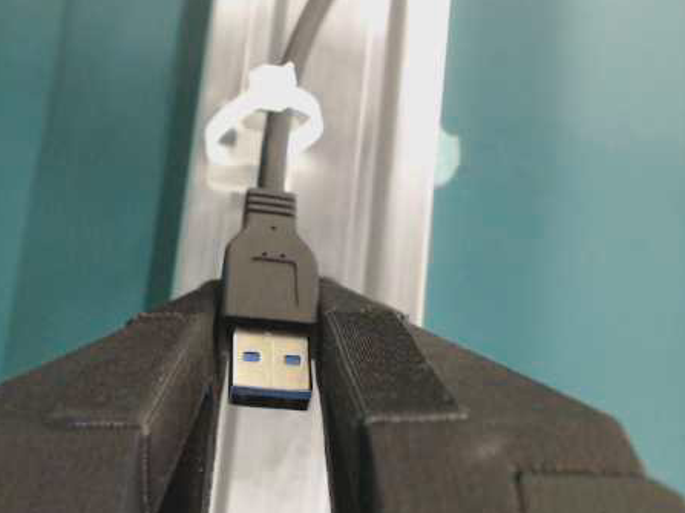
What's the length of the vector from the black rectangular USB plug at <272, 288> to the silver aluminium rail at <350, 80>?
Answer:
Around 10.7 centimetres.
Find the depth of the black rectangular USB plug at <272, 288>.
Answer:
15.6 centimetres.
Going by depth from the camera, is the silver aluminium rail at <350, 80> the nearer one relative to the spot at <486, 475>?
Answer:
no
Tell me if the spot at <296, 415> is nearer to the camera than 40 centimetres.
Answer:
yes
